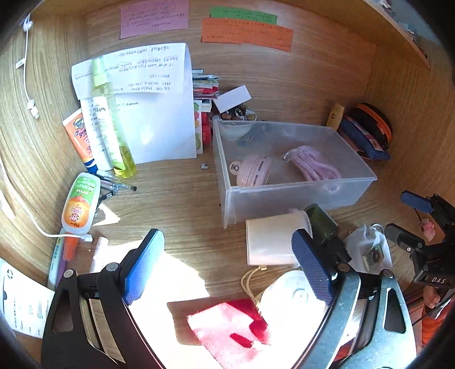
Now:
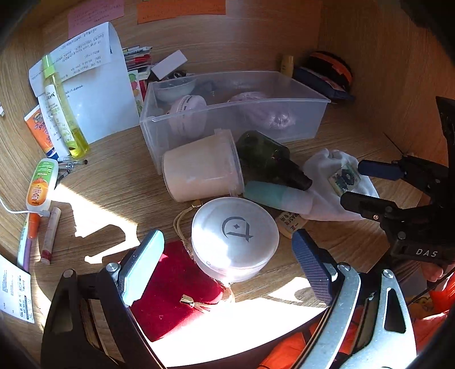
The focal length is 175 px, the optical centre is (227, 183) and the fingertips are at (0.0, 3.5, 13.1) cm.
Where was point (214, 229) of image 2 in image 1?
[287, 298]
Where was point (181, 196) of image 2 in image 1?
[257, 262]
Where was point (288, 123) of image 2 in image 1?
[336, 189]
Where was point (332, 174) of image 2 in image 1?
[365, 253]
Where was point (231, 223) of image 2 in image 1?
[298, 293]
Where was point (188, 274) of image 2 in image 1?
[255, 325]
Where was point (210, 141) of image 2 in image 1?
[289, 221]
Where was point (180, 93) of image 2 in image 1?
[239, 132]
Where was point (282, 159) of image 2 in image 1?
[334, 237]
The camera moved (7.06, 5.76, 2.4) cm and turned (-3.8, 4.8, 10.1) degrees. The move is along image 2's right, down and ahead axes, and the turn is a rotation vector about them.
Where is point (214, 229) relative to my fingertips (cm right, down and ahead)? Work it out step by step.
Match in image 1: (287, 298)
Lens distortion: too large to triangulate
Depth ≈ 11.9 cm
Right of the camera = (x - centre x) * depth / focal length = (214 - 227) * 11.9 / 175 = -0.9 cm
Down from the camera = (y - centre y) * depth / focal length = (229 - 183) * 11.9 / 175 = 3.1 cm
From the fingertips = (right, down, depth) - fingertips = (-0.9, 3.1, 11.9) - (0.0, 3.5, 13.1) = (-0.9, -0.4, -1.2) cm
If I closed now, would that point be between the fingertips? yes
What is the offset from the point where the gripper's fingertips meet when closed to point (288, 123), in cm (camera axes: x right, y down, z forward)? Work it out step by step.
Match in image 1: (336, 189)
Lens distortion: too large to triangulate
Depth ≈ 21.9 cm
Right of the camera ≈ 8.3 cm
Down from the camera ≈ -8.3 cm
From the fingertips = (right, down, depth) - fingertips = (8.3, -8.3, 21.9) - (0.0, 3.5, 13.1) = (8.3, -11.8, 8.8) cm
If I closed now, would that point be between the fingertips? no
